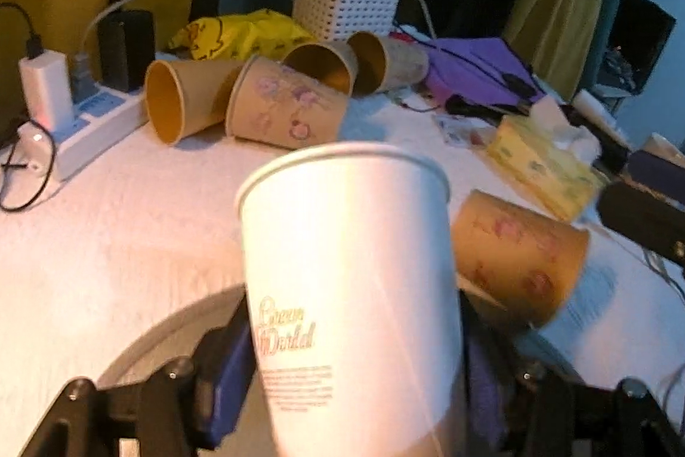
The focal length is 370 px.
Is the brown printed cup near column 280, row 107's width under 0.1 m? (Y/N) Answer: Y
Can you see whether the brown printed cup near column 280, row 107 or the white paper cup near column 346, row 236 is farther from the camera? Answer: the brown printed cup
How long is the brown printed cup near column 280, row 107, measured along its longest visible side, in meters? Answer: 0.084 m
